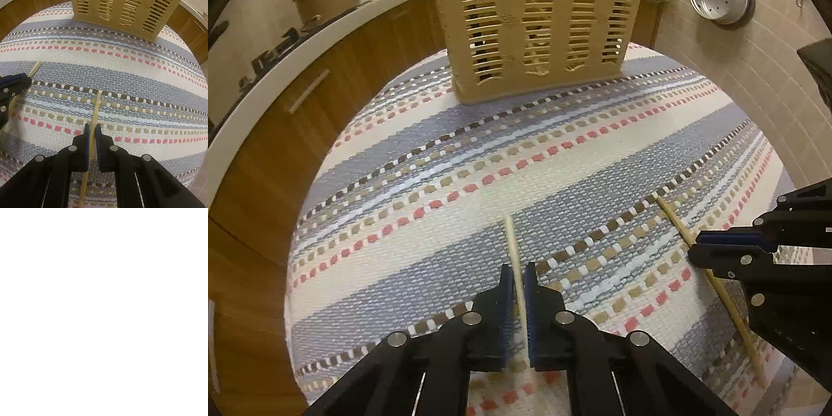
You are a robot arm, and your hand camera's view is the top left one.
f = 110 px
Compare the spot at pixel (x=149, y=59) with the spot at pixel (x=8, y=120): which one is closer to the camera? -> The spot at pixel (x=8, y=120).
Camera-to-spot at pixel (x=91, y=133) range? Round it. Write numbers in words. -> Thirteen centimetres.
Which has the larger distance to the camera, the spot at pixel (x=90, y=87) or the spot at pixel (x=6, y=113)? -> The spot at pixel (x=90, y=87).
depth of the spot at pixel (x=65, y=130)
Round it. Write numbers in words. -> Thirteen centimetres.
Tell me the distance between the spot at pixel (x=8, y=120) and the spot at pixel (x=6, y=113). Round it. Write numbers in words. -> Seven centimetres.
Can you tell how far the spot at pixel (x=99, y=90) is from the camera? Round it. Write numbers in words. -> Fourteen centimetres.
